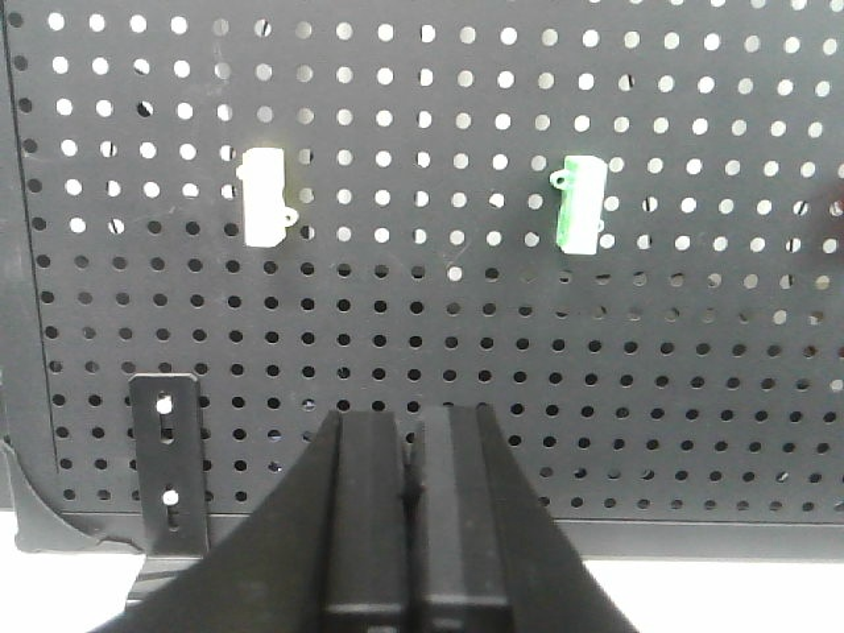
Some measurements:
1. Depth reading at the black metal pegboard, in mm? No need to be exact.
274
